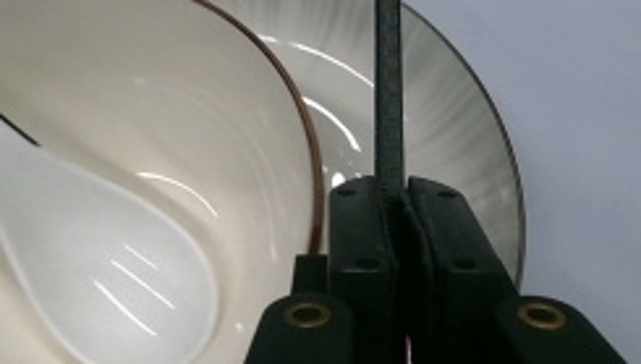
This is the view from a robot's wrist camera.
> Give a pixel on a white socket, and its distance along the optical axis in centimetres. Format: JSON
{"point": null, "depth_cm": null}
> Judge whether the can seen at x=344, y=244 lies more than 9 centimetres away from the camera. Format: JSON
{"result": null}
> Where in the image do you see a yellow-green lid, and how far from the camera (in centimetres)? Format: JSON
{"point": null, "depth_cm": null}
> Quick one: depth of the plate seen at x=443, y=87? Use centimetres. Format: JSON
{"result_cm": 17.7}
